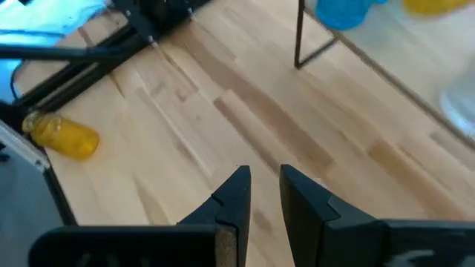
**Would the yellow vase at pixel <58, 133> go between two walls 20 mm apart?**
No.

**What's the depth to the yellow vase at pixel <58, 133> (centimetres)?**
About 39.6 cm.

